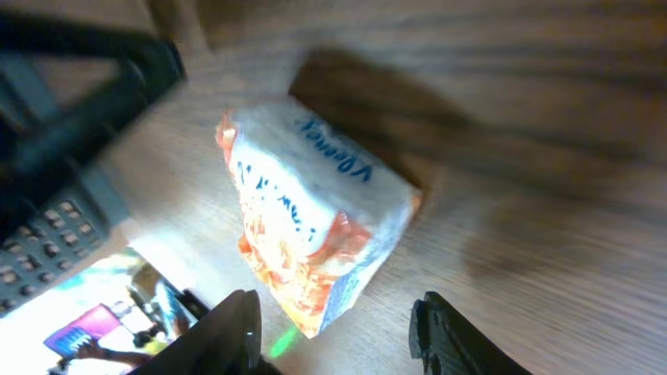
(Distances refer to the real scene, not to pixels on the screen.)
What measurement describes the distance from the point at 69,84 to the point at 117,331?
2.464 meters

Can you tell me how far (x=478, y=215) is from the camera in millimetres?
81

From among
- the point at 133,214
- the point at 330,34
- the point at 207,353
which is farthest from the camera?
the point at 133,214

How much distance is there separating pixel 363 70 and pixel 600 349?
0.086 meters

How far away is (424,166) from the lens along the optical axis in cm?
8.4

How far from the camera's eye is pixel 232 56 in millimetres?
113

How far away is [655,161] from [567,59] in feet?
0.069

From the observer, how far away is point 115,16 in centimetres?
15.8

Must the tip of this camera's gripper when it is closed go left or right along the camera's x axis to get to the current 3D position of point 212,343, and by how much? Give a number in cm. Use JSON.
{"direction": "left", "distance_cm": 2.2}

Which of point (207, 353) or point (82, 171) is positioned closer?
point (207, 353)

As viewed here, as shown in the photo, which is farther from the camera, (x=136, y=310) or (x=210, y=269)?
(x=136, y=310)

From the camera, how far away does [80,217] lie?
1.456 feet

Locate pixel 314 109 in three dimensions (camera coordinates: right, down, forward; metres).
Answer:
(-0.005, -0.023, 0.100)

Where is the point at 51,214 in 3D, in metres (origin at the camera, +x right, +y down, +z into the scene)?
(-0.346, 0.034, 0.416)

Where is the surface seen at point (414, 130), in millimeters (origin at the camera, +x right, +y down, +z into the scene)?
(20, -13, 80)

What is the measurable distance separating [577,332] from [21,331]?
9.681 feet

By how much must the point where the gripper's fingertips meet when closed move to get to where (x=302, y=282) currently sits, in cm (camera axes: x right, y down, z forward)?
(-0.8, -0.8, 0.0)

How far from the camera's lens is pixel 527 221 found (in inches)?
2.86

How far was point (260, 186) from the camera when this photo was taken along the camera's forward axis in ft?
0.299

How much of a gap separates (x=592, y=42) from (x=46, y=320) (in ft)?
9.686

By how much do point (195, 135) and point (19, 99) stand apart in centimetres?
34.0

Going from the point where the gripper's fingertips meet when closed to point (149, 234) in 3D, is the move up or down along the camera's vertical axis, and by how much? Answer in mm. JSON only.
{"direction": "down", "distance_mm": 33}

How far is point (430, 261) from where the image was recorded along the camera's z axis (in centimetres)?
10.1

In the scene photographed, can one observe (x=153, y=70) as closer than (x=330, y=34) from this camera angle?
No

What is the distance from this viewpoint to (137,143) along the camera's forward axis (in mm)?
256

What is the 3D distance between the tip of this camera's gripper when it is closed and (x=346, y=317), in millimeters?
77

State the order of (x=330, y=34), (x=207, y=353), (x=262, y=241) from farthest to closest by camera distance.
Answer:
(x=262, y=241) > (x=330, y=34) > (x=207, y=353)
